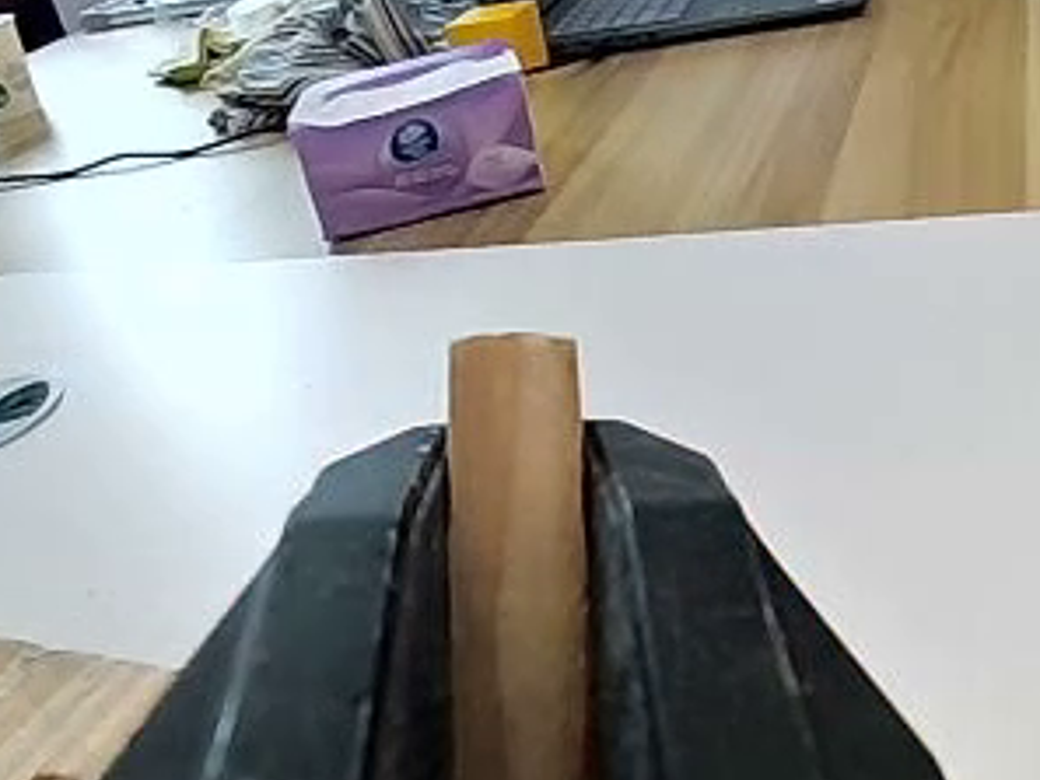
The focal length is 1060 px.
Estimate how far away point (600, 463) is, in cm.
8.9
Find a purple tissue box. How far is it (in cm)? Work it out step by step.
Pixel: (404, 141)
Opposite edges: (305, 167), (526, 112)
Size in the image = sqrt((526 - 305)**2 + (167 - 112)**2) = 228 px
Physical size ~ 11.7 cm
Distance = focal length * physical size / size in the image = 1060 * 11.7 / 228 = 54.4 cm
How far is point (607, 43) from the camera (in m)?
0.745
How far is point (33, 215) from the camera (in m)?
0.749
